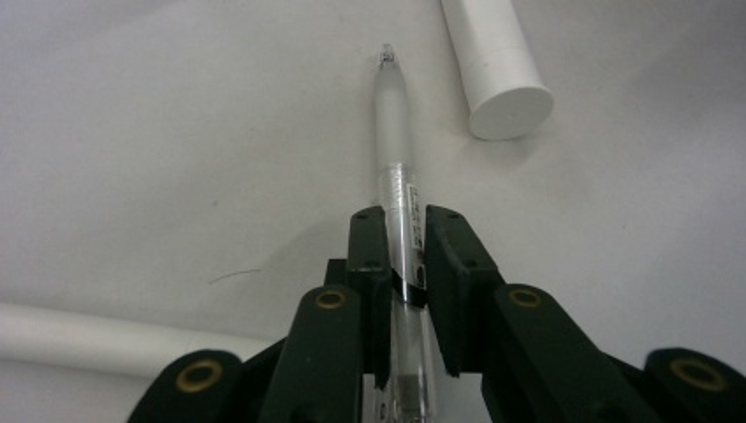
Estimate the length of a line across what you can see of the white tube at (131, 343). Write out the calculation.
Real size: about 1.2 cm
Edge pixels: (127, 374), (134, 324)
Size in pixels = sqrt((134 - 127)^2 + (374 - 324)^2) = 50 px
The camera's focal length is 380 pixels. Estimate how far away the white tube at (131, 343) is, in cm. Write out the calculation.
Distance from the camera = focal length * real size / size in pixels = 380 * 1.2 / 50 = 9.1 cm
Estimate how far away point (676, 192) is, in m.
0.135
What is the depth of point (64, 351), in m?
0.094
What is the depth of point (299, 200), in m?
0.123
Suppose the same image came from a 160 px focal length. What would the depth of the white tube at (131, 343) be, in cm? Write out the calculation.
Distance from the camera = focal length * real size / size in pixels = 160 * 1.2 / 50 = 3.8 cm
